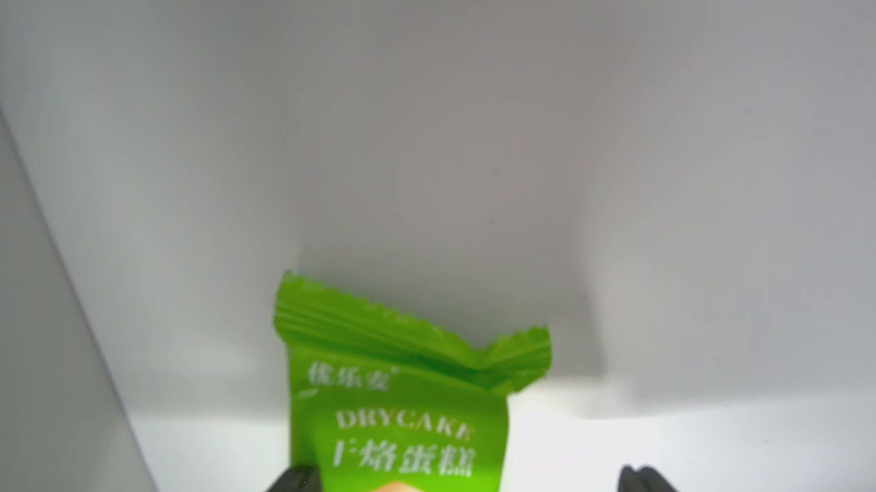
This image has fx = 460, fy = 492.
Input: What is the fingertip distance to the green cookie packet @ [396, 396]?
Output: ~0.9 inches
